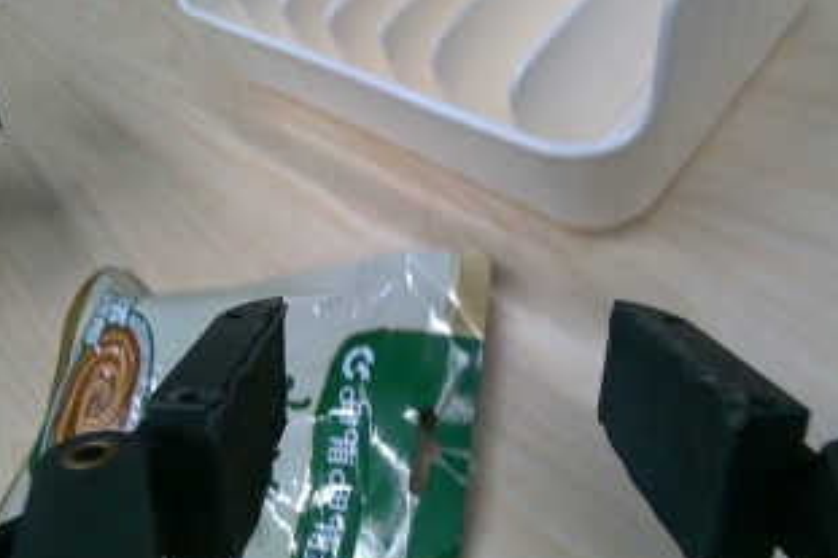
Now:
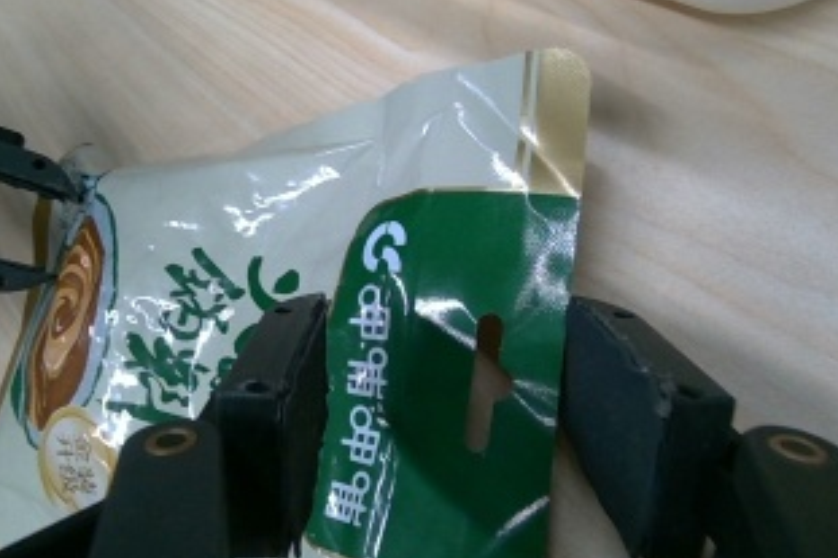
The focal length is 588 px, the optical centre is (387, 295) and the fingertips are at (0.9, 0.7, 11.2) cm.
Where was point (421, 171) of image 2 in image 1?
[384, 315]
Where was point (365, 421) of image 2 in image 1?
[340, 481]
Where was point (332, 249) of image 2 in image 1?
[319, 362]
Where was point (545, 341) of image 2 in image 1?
[462, 426]
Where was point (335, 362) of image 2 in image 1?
[320, 439]
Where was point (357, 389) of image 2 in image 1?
[335, 458]
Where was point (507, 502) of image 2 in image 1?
[436, 532]
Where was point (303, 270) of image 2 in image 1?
[297, 376]
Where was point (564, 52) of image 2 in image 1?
[475, 251]
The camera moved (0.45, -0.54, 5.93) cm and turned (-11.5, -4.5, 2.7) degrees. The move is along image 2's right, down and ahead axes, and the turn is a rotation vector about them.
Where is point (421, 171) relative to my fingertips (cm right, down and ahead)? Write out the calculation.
Same point in image 1: (384, 315)
Lens distortion: small, but the shift is too small to rely on once the turn is undone
Depth ≈ 12.9 cm
Right of the camera = (x − centre x) × depth ÷ focal length = (421 − 387) × 12.9 ÷ 588 = 0.7 cm
Down from the camera = (y − centre y) × depth ÷ focal length = (171 − 295) × 12.9 ÷ 588 = -2.7 cm
Offset = (right, down, depth) − fingertips = (0.7, -2.7, 12.9) − (0.9, 0.7, 11.2) = (-0.2, -3.4, 1.7) cm
Would closing now pinch that exact spot? no
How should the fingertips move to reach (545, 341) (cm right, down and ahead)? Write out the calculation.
Same point in image 1: (462, 426)
Lens distortion: small
With the camera's turn undone = (462, 426) rotated by (11.5, 4.5, -2.7) degrees = (511, 302)
Disparity in y = 302 − 341 = -39 px
Pixels from centre = 302 − 295 = 7 px
Depth = (focal length × move down − pixels from centre × move ahead) ÷ disparity = (588 × (-0.54) − 7 × 5.93) ÷ (-39) = (-317.52 − 41.51) ÷ (-39) = -359.03 ÷ (-39) = 9.2 cm
Right of the camera = (x − centre x) × depth ÷ focal length = (545 − 387) × 9.2 ÷ 588 = 2.5 cm
Down from the camera = (y − centre y) × depth ÷ focal length = (341 − 295) × 9.2 ÷ 588 = 0.7 cm
Offset = (right, down, depth) − fingertips = (2.5, 0.7, 9.2) − (0.9, 0.7, 11.2) = (1.6, 0.0, -2.0) cm
Would closing now pinch that exact spot? yes
